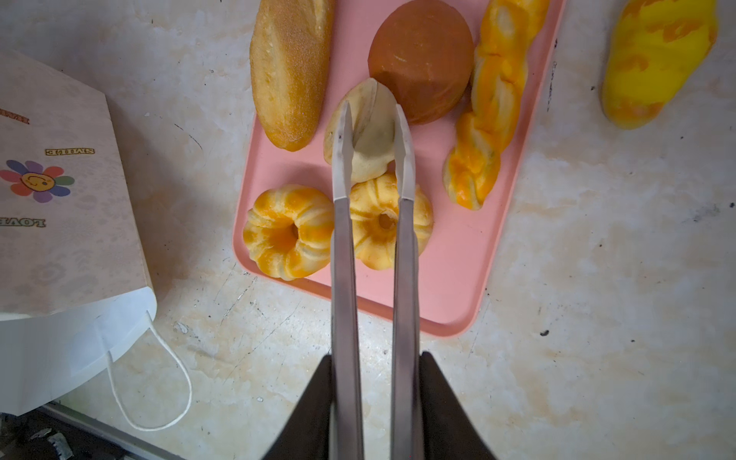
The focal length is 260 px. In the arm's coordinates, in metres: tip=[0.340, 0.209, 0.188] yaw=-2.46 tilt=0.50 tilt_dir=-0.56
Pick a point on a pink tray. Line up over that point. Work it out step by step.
Pink tray: pixel (456, 259)
Where the gripper would land: (370, 372)
Error right in the picture ~ 0.055 m
Error up in the picture ~ 0.019 m
Picture right, in the arm's axes = (cos(yaw), sin(yaw)) = (cos(-2.46), sin(-2.46)) = (-0.777, -0.630)
Picture up, in the arm's axes = (-sin(yaw), cos(yaw)) = (0.630, -0.777)
Move = error right * picture right + error up * picture up = 0.055 * (-0.777, -0.630) + 0.019 * (0.630, -0.777) = (-0.031, -0.049) m
Target = tip + move = (0.340, 0.209) + (-0.031, -0.049) = (0.309, 0.160) m
Distance to move = sqrt((-0.031)**2 + (-0.049)**2) = 0.058 m
Already lined up (within 0.02 m)? 0.058 >= 0.02, so no
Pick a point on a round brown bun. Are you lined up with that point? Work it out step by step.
Round brown bun: pixel (420, 56)
Where the gripper would land: (370, 372)
Error right in the picture ~ 0.020 m
Error up in the picture ~ 0.178 m
Picture right, in the arm's axes = (cos(yaw), sin(yaw)) = (cos(-2.46), sin(-2.46)) = (-0.777, -0.630)
Picture up, in the arm's axes = (-sin(yaw), cos(yaw)) = (0.630, -0.777)
Move = error right * picture right + error up * picture up = 0.020 * (-0.777, -0.630) + 0.178 * (0.630, -0.777) = (0.097, -0.151) m
Target = tip + move = (0.340, 0.209) + (0.097, -0.151) = (0.437, 0.058) m
Distance to move = sqrt(0.097**2 + (-0.151)**2) = 0.179 m
Lined up (within 0.02 m)? 0.179 >= 0.02, so no
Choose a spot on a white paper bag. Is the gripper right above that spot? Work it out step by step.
White paper bag: pixel (78, 299)
Where the gripper would land: (370, 372)
Error right in the picture ~ -0.233 m
Error up in the picture ~ 0.000 m
Picture right, in the arm's axes = (cos(yaw), sin(yaw)) = (cos(-2.46), sin(-2.46)) = (-0.777, -0.630)
Picture up, in the arm's axes = (-sin(yaw), cos(yaw)) = (0.630, -0.777)
Move = error right * picture right + error up * picture up = -0.233 * (-0.777, -0.630) + 0.000 * (0.630, -0.777) = (0.181, 0.147) m
Target = tip + move = (0.340, 0.209) + (0.181, 0.147) = (0.521, 0.356) m
Distance to move = sqrt(0.181**2 + 0.147**2) = 0.233 m
Lined up (within 0.02 m)? 0.233 >= 0.02, so no
